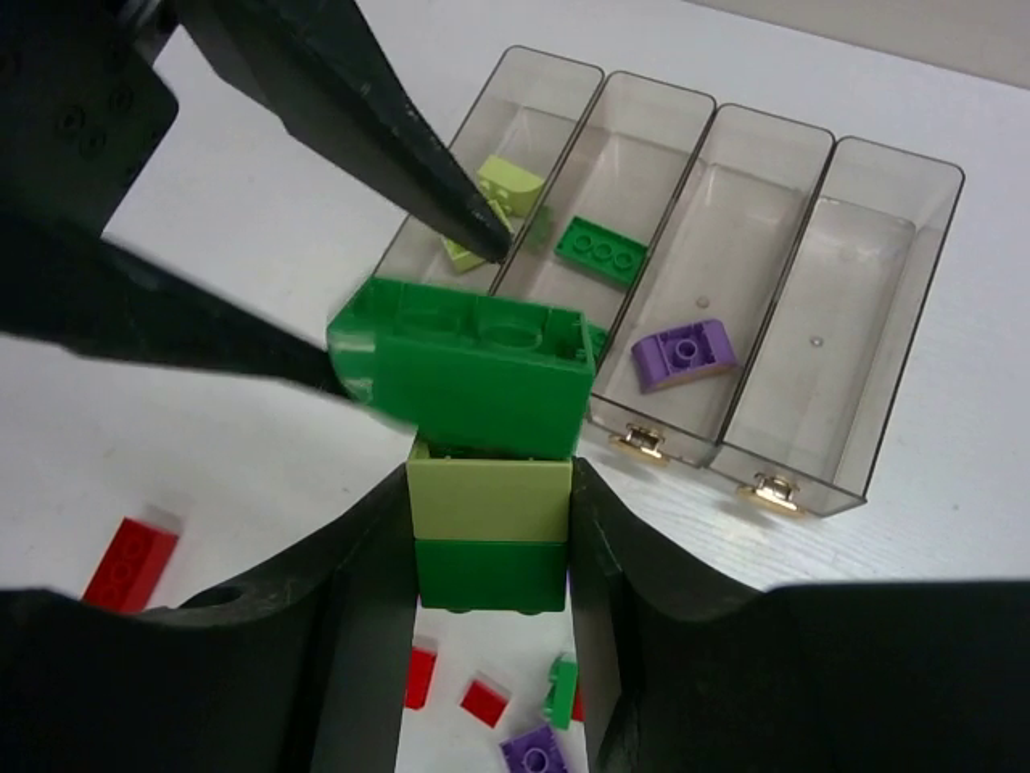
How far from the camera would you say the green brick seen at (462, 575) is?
5.4 in
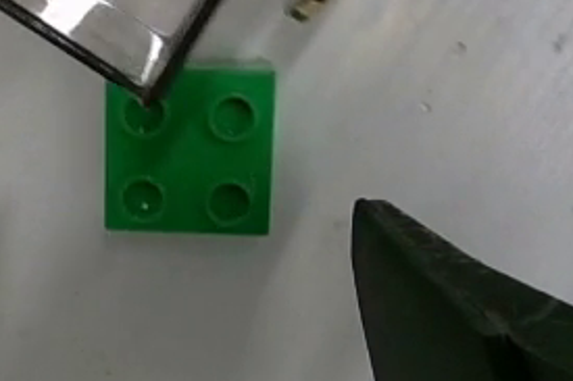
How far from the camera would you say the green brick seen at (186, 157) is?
5.9 in
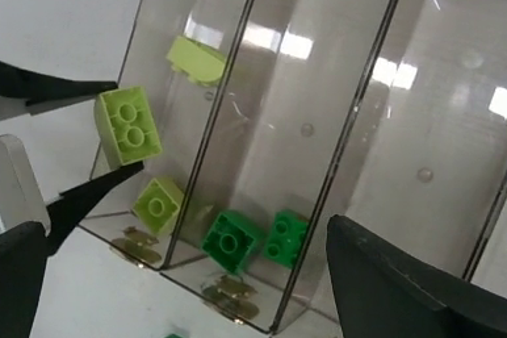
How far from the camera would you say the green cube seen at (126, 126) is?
12.8 in
